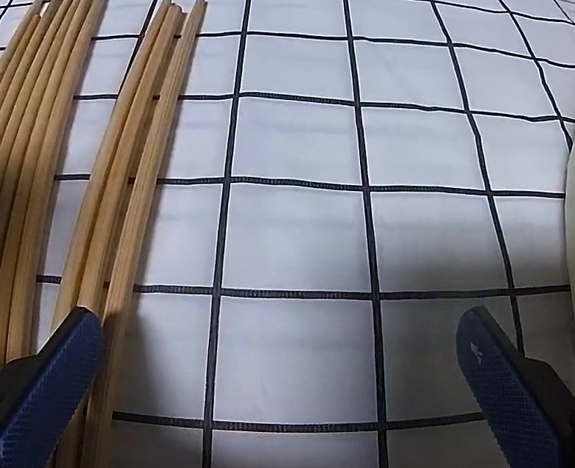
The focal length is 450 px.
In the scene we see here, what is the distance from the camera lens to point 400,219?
14.5cm

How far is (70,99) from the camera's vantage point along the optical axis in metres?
0.160

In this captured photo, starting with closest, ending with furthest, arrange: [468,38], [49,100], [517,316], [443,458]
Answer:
[443,458] → [517,316] → [49,100] → [468,38]

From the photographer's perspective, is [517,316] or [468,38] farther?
[468,38]

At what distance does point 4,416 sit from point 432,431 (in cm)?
10.6

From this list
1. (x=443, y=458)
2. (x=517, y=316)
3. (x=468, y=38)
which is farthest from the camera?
(x=468, y=38)

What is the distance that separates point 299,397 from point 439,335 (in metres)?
0.045

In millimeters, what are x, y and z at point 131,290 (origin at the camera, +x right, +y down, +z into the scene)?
(-46, 17, 128)

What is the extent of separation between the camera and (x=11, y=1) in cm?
19.7

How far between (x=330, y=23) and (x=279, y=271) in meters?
0.122

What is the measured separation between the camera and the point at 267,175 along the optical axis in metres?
0.150

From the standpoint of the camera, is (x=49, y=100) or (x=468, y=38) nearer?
(x=49, y=100)

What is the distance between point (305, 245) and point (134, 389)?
67 mm

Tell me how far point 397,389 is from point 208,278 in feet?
0.208

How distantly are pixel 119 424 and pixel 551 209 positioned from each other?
6.38 inches

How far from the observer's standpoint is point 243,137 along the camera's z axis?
15.7 centimetres

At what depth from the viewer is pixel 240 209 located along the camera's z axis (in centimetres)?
14.3

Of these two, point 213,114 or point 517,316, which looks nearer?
point 517,316

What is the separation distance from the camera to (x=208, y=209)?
0.143 m

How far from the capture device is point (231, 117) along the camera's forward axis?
160mm

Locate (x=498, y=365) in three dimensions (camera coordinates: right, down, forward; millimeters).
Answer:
(46, 29, 88)

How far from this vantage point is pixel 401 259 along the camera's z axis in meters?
0.138

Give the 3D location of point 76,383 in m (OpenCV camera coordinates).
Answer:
(-0.049, 0.036, 0.093)
